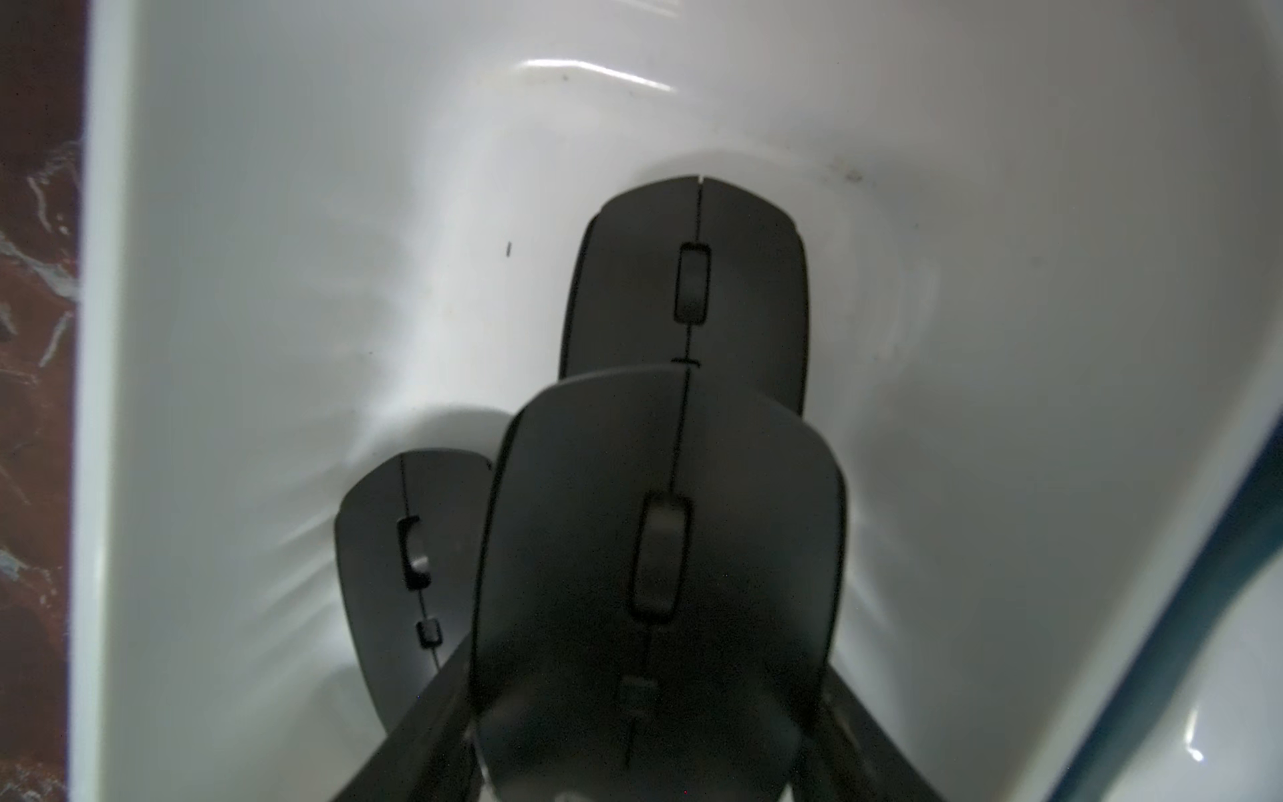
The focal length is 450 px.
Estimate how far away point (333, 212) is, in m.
0.098
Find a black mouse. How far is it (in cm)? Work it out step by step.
Pixel: (661, 577)
Edges: (478, 577), (837, 595)
Size in the image = sqrt((837 - 478)^2 + (595 - 577)^2) = 359 px
Physical size ≈ 5.4 cm
Distance from the camera = focal length * physical size / size in the image = 450 * 5.4 / 359 = 6.8 cm
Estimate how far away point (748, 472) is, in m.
0.064
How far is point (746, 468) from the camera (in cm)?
6.4
